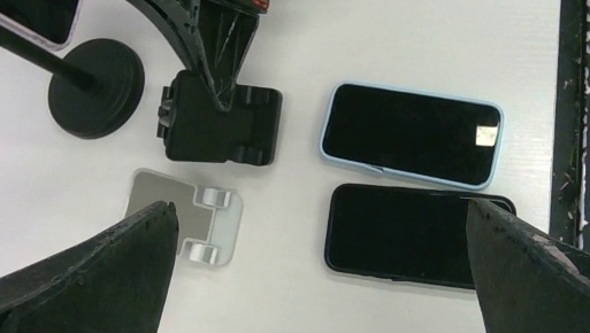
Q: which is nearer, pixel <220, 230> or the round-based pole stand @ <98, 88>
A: pixel <220, 230>
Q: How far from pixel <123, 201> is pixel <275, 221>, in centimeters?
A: 16.3 cm
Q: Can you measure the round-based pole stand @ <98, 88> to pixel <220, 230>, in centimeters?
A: 21.2 cm
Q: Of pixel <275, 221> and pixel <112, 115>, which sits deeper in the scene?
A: pixel <112, 115>
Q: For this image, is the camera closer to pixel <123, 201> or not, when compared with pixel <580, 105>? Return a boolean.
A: false
